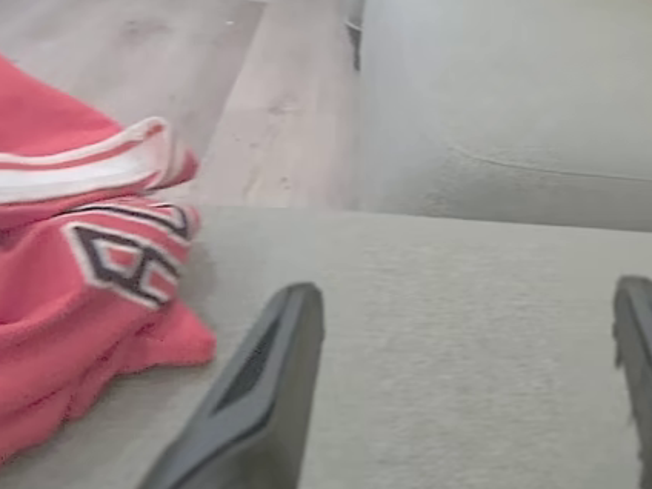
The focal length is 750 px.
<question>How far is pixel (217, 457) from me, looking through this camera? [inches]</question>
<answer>Approximately 3.1 in.</answer>
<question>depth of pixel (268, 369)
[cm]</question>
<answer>Approximately 9.0 cm.</answer>
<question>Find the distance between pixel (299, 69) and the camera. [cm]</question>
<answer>Approximately 184.7 cm.</answer>
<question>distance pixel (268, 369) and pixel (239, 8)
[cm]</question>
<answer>Approximately 230.9 cm.</answer>
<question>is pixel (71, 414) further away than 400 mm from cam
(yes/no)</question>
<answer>No.</answer>
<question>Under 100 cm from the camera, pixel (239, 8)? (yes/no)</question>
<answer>No.</answer>
